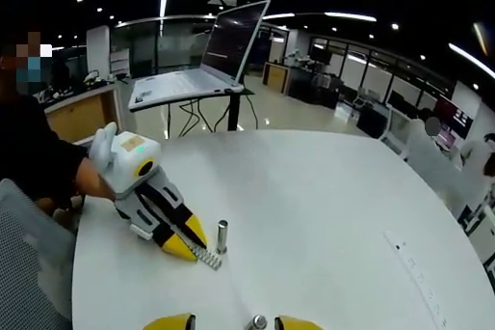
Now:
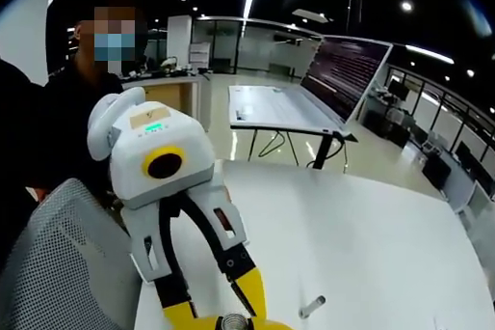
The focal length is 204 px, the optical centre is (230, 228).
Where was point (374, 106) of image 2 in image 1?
[298, 76]
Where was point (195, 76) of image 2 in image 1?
[113, 83]
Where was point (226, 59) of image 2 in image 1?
[147, 61]
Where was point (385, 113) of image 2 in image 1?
[311, 80]
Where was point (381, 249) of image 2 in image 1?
[300, 181]
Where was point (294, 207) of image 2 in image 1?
[201, 165]
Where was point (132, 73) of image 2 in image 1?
[55, 95]
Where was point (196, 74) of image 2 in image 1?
[115, 81]
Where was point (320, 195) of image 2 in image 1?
[227, 150]
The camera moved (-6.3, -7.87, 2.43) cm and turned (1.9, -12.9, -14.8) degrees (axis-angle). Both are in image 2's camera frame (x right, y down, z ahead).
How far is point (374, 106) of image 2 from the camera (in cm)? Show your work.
Match in image 1: (298, 76)
Lens distortion: too large to triangulate
Estimated depth ~ 313.0 cm
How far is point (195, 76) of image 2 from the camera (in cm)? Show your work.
Match in image 1: (113, 83)
Lens distortion: too large to triangulate
Estimated depth ~ 151.8 cm
